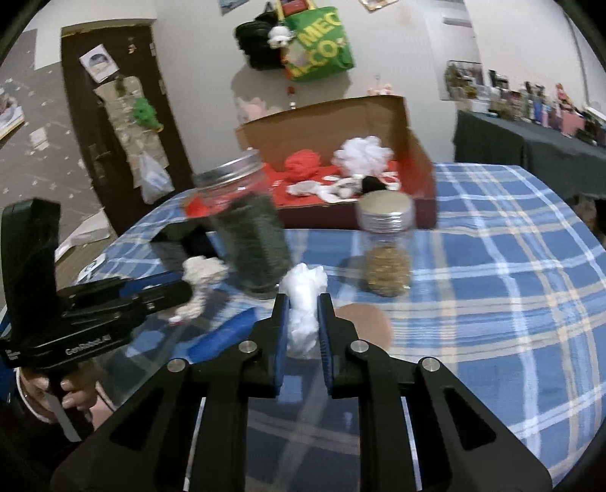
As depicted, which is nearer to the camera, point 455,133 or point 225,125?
point 455,133

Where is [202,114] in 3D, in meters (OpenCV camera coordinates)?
(-0.688, -0.884, 1.358)

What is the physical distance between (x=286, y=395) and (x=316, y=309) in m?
0.072

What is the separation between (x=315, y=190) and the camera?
1.213 feet

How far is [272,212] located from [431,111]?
49.63 inches

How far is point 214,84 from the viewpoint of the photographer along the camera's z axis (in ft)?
3.942

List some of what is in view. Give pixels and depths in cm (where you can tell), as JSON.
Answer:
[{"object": "white fluffy wad", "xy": [303, 303], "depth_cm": 11.6}, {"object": "cardboard box", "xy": [417, 151]}]

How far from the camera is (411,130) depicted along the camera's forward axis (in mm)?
326

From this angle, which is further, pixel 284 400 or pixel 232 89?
pixel 232 89

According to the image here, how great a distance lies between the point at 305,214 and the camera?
0.268 m

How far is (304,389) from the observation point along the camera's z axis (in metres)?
0.134

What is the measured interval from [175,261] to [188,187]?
1.613 metres

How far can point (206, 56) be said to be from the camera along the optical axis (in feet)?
3.524

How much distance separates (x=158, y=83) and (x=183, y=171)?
75.2 centimetres

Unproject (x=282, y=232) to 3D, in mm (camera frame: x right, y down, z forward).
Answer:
(-16, -7, 202)

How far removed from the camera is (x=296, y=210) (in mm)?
267

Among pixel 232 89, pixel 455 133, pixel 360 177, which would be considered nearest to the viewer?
pixel 360 177

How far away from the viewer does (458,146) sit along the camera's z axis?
3.238 feet
